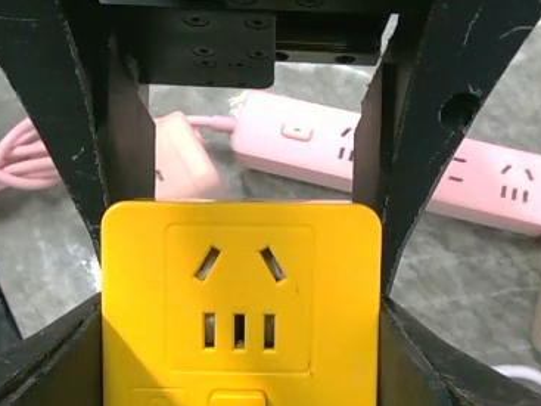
Weighing the spot at pixel column 420, row 223 against the spot at pixel column 270, row 296 for camera distance, the nearer is the spot at pixel column 270, row 296.
Comparing the spot at pixel column 44, row 371 and the spot at pixel column 513, row 332, the smaller distance from the camera belongs to the spot at pixel column 44, row 371.
From the viewpoint of this photo, the spot at pixel column 86, row 335 is 113 millimeters away.
The z-distance from the camera to the spot at pixel column 68, row 30 is 110 millimeters.
